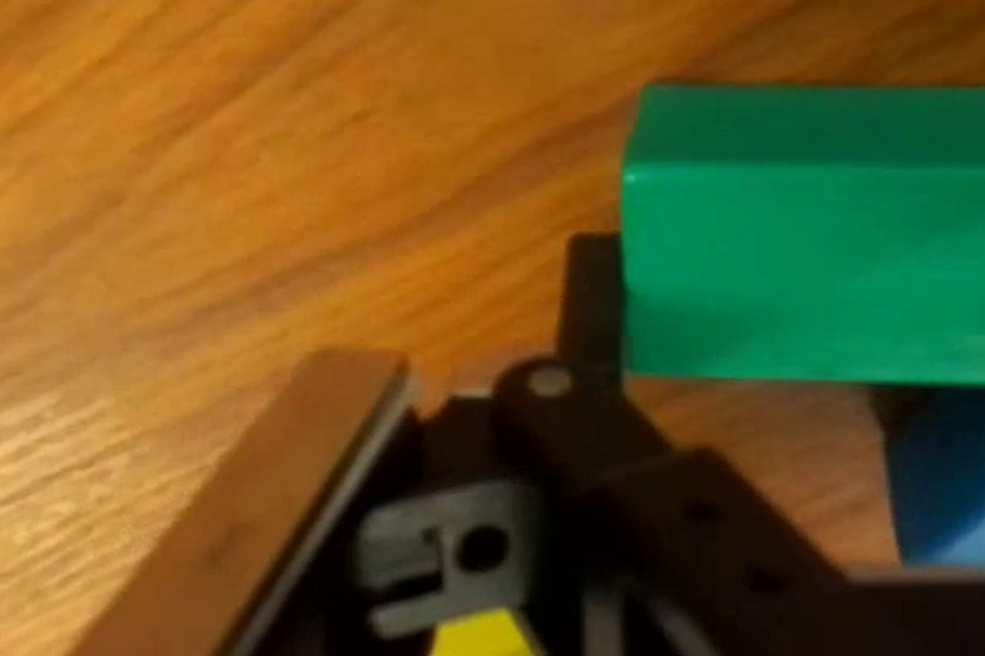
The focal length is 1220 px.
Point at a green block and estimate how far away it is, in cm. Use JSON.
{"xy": [881, 234], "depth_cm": 14.2}
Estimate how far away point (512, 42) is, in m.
0.169
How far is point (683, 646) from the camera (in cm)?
8.8
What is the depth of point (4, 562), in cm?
21.4
